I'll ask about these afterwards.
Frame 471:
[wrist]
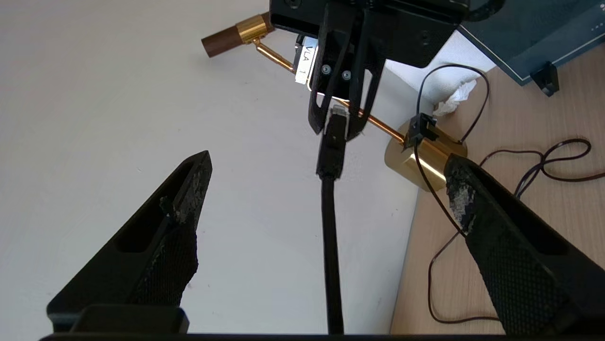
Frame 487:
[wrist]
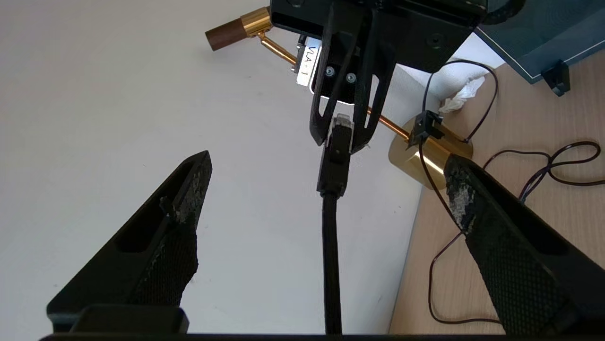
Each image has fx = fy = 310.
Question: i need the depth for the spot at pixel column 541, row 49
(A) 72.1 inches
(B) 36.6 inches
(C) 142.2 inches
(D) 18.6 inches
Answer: D

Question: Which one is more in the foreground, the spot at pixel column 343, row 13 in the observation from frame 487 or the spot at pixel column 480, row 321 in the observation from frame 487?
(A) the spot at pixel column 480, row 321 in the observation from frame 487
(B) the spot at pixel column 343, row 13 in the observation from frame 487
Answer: B

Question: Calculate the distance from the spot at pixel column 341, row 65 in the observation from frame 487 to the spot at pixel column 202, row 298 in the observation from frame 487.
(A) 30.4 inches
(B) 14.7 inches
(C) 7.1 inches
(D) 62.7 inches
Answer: B

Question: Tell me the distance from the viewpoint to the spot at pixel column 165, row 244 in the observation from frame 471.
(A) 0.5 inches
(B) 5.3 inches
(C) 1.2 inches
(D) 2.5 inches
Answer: D

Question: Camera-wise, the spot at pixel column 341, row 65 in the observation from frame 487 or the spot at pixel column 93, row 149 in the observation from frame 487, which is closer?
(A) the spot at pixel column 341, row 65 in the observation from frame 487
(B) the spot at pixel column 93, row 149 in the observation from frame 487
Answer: A

